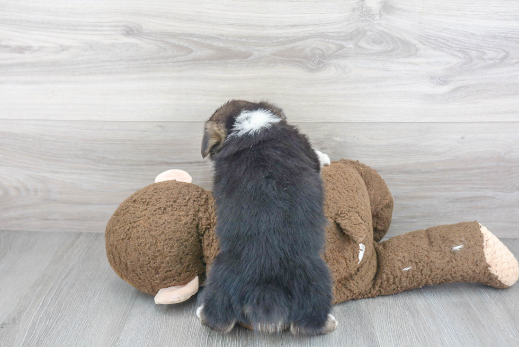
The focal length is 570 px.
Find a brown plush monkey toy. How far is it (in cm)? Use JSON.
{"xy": [353, 238], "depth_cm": 59.3}
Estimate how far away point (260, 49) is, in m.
0.69
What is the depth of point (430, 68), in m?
0.69
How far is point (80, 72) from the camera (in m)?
0.71
